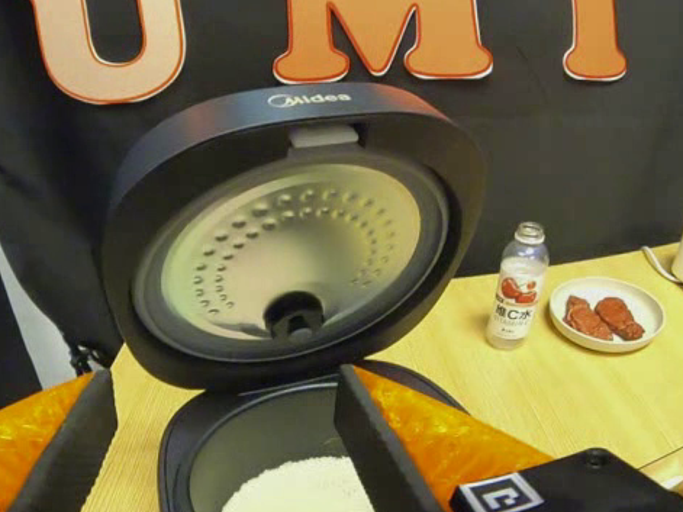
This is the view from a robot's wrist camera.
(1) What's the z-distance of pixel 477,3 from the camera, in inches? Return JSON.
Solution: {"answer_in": 23.9}
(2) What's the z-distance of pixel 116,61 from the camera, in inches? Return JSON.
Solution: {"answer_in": 24.6}
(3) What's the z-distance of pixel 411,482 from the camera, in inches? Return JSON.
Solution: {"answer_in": 3.7}
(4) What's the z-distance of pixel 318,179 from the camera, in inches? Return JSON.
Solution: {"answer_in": 9.0}
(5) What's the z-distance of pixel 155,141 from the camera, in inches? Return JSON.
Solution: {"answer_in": 7.6}
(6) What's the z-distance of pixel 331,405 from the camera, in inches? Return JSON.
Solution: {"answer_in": 14.7}
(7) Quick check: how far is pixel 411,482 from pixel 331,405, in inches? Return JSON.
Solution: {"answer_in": 11.5}
